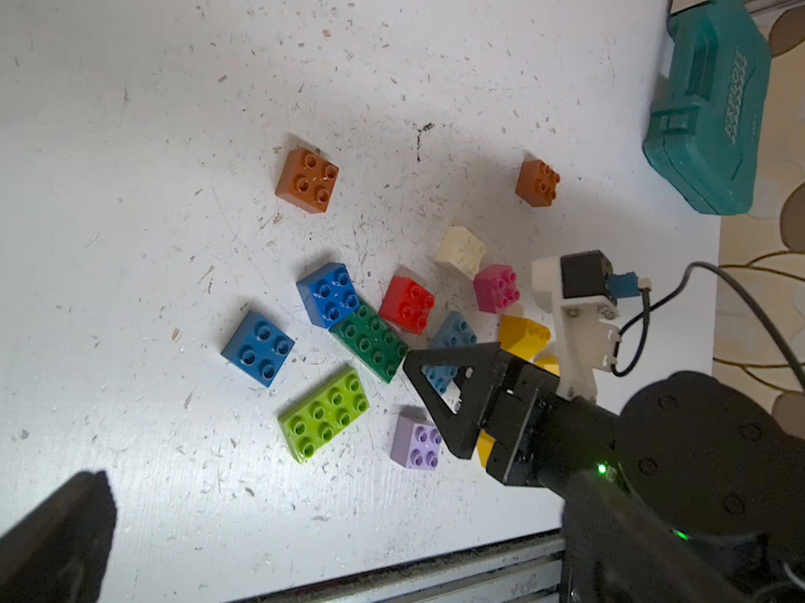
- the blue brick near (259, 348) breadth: 0.036 metres
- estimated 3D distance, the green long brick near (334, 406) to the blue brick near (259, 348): 0.075 metres
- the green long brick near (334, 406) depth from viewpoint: 0.326 metres
